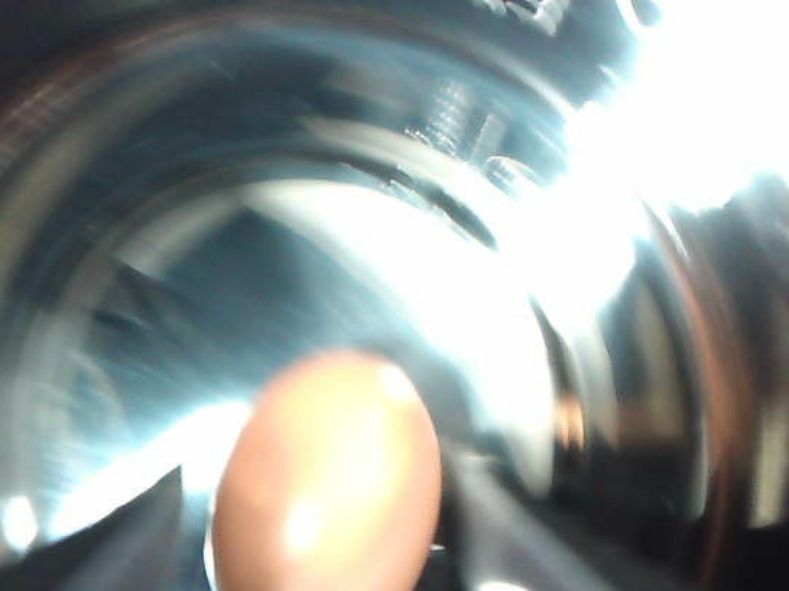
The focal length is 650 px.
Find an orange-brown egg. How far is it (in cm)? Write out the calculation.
Position in the image: (327, 506)
Opposite edges: (222, 477), (429, 546)
Apparent size = sqrt((429 - 222)^2 + (546 - 477)^2) = 218 px
Physical size ≈ 4.6 cm
Depth = focal length * physical size / apparent size = 650 * 4.6 / 218 = 13.7 cm
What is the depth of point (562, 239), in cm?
15.0
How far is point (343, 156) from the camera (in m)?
0.176
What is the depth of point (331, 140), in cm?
17.1
